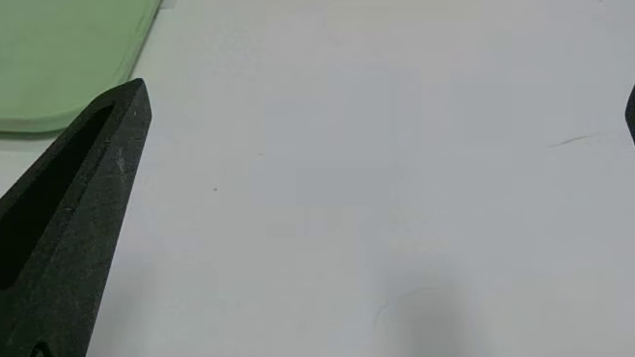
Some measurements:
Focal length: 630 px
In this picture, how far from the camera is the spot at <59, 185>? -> around 9.2 cm
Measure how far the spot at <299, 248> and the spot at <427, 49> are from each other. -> around 13.9 cm
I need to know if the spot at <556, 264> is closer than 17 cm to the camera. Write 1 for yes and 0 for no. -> 0
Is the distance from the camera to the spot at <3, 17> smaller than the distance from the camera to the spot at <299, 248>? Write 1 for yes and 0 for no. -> 0
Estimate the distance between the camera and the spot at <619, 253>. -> around 22.9 cm
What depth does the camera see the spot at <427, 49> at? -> around 31.2 cm
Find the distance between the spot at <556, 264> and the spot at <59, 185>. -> around 18.3 cm
